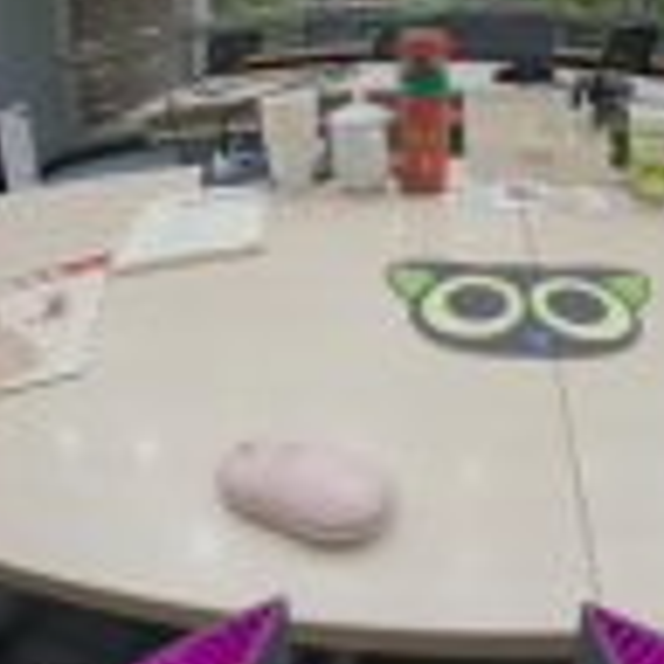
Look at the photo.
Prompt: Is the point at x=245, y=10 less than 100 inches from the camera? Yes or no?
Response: no

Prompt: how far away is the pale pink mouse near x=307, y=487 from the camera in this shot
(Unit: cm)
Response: 30.9 centimetres

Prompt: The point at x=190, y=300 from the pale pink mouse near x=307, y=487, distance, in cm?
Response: 31.7 centimetres

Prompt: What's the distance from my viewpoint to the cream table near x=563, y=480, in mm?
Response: 326 millimetres

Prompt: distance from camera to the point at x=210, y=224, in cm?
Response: 73.7 centimetres

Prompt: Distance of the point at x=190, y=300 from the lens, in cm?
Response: 57.8 centimetres

